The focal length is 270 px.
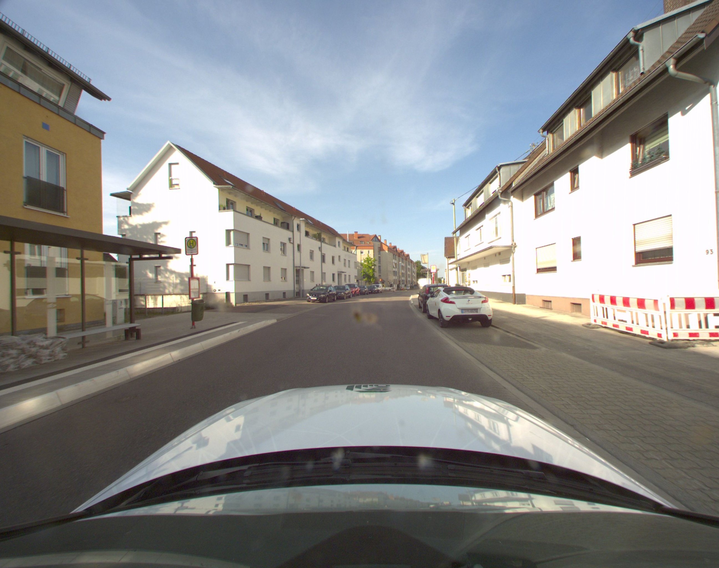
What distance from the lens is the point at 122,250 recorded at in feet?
23.6

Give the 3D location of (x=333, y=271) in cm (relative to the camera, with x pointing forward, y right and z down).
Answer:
(4253, -490, -179)

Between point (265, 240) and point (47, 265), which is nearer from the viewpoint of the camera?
point (47, 265)

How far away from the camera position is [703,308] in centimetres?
587

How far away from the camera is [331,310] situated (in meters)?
16.0

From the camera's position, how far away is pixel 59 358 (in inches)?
218

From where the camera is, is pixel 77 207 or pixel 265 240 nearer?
pixel 77 207

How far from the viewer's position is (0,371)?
460 centimetres

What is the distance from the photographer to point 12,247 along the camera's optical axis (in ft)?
26.4

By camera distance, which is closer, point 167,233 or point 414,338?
point 414,338

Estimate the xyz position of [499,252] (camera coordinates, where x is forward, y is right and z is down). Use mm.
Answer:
(17375, 8703, -1914)

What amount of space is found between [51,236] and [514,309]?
15374mm

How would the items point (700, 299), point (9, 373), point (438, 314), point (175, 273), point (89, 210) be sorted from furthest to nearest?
point (175, 273) → point (89, 210) → point (438, 314) → point (700, 299) → point (9, 373)

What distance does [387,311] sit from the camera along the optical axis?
15.1 m

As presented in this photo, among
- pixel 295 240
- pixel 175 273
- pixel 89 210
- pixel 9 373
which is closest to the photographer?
pixel 9 373

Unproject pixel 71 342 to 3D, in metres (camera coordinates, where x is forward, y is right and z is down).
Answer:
(5.96, -6.49, 1.32)

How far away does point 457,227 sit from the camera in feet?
91.1

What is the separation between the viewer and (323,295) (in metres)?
22.2

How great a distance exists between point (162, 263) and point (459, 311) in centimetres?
2404

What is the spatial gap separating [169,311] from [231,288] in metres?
6.99

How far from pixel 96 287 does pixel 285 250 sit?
19269 mm

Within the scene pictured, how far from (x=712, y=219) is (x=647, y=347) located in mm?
3464

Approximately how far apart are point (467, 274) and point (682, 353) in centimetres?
1893
